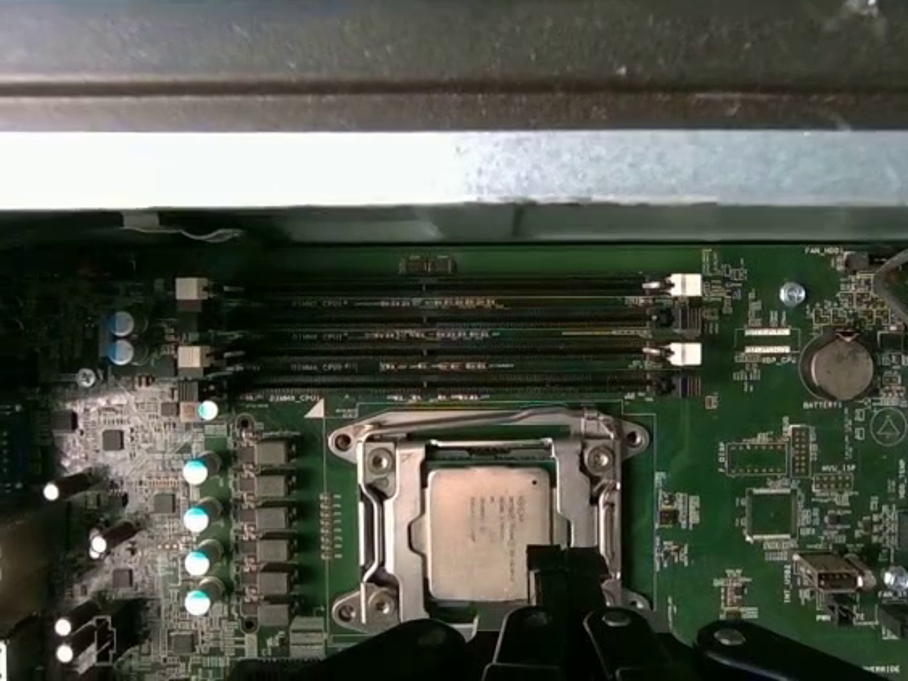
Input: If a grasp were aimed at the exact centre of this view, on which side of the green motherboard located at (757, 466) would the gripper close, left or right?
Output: left
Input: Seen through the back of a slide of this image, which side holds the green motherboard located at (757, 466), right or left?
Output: left
